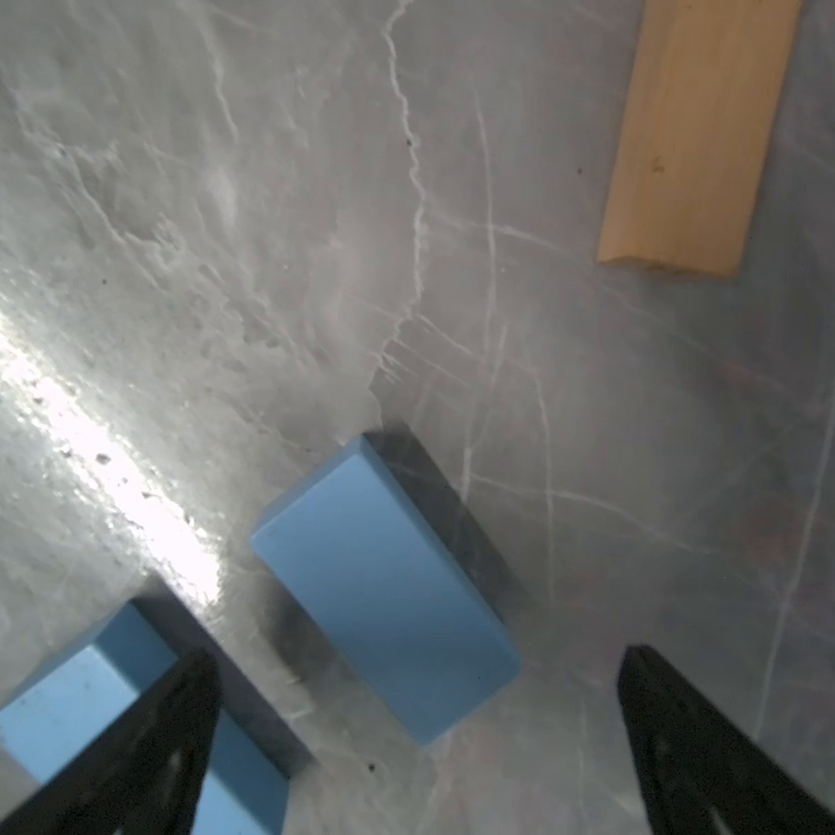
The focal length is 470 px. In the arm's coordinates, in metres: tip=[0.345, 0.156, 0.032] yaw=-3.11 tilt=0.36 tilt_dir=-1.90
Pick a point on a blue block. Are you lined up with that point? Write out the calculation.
Blue block: at (388, 586)
Going straight down, the gripper lands at: (415, 665)
Error right in the picture: about -0.005 m
Error up in the picture: about 0.017 m
Picture right, in the arm's axes = (cos(yaw), sin(yaw)) = (cos(-3.11), sin(-3.11)) = (-1.000, -0.032)
Picture up, in the arm's axes = (-sin(yaw), cos(yaw)) = (0.032, -1.000)
Move = error right * picture right + error up * picture up = -0.005 * (-1.000, -0.032) + 0.017 * (0.032, -1.000) = (0.006, -0.017) m
New position = tip + move = (0.345, 0.156) + (0.006, -0.017) = (0.351, 0.139) m
Length of the move = sqrt(0.006^2 + (-0.017)^2) = 0.018 m
Lined up (within 0.02 m)? 0.018 < 0.02, so yes
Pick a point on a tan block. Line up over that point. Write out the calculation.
Tan block: at (694, 137)
Going straight down, the gripper lands at: (415, 665)
Error right in the picture: about 0.054 m
Error up in the picture: about 0.101 m
Picture right, in the arm's axes = (cos(yaw), sin(yaw)) = (cos(-3.11), sin(-3.11)) = (-1.000, -0.032)
Picture up, in the arm's axes = (-sin(yaw), cos(yaw)) = (0.032, -1.000)
Move = error right * picture right + error up * picture up = 0.054 * (-1.000, -0.032) + 0.101 * (0.032, -1.000) = (-0.051, -0.103) m
New position = tip + move = (0.345, 0.156) + (-0.051, -0.103) = (0.294, 0.053) m
Length of the move = sqrt((-0.051)^2 + (-0.103)^2) = 0.115 m
Lined up before moving (within 0.02 m)? 0.115 >= 0.02, so no
